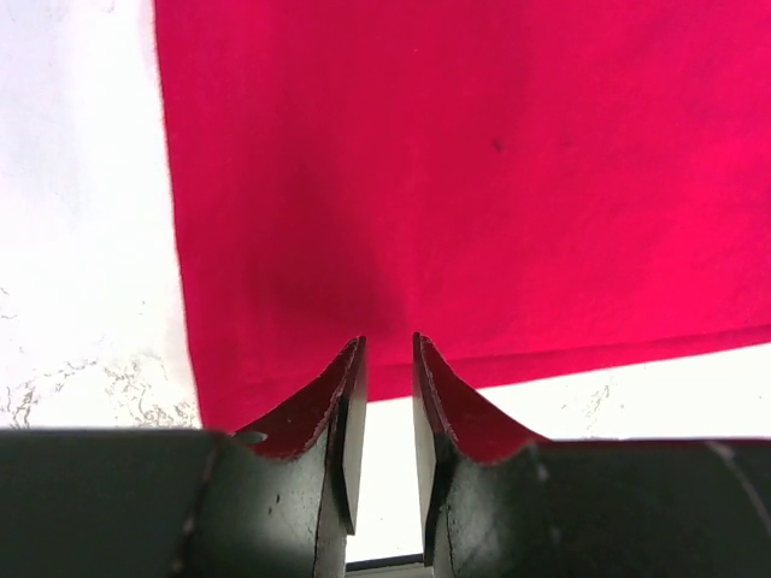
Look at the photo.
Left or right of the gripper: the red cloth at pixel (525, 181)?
Relative to my fingers, the red cloth at pixel (525, 181) is on my right.
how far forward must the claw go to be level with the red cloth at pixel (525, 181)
The gripper's remaining advance to be level with the red cloth at pixel (525, 181) is 4.1 centimeters.
